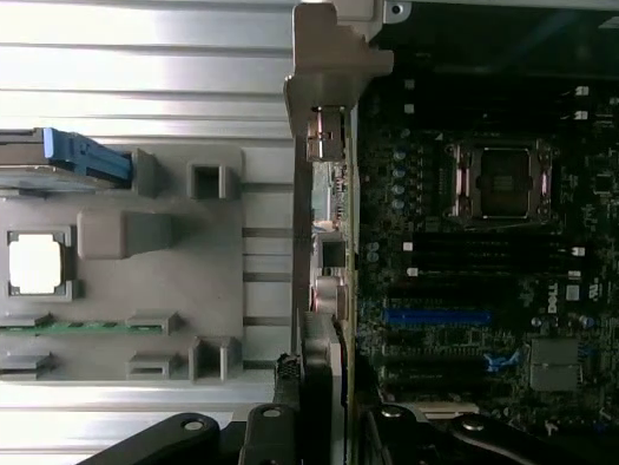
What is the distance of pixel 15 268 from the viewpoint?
38.4 cm

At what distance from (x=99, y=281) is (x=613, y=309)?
0.457m

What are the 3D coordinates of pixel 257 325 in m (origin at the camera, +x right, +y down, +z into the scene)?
(-0.047, 0.083, 0.416)

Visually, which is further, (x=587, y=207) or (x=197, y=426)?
(x=587, y=207)

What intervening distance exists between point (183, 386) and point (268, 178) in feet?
0.659

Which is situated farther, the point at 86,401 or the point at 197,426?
the point at 86,401

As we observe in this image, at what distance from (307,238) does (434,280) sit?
11.6cm

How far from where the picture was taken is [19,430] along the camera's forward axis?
409 millimetres

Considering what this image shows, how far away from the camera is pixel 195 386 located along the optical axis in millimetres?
412

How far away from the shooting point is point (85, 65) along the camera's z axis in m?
0.407

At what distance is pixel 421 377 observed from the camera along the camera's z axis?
405 mm

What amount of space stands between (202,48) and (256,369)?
0.290 meters

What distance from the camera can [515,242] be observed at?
40.5 centimetres

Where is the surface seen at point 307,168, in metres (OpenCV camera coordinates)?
(-0.002, -0.055, 0.397)

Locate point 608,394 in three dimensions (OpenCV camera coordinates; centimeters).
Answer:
(26.9, 14.6, 41.6)

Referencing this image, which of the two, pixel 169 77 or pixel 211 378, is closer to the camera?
pixel 211 378

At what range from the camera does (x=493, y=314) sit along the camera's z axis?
40.8 cm

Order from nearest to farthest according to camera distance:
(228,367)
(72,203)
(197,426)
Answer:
(197,426) → (228,367) → (72,203)

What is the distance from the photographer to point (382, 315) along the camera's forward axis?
15.85 inches

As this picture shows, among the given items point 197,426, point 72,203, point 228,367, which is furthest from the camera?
point 72,203

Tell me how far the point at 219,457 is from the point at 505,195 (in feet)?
1.207

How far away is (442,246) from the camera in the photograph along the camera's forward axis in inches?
15.78

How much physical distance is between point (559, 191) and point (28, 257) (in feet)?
1.511
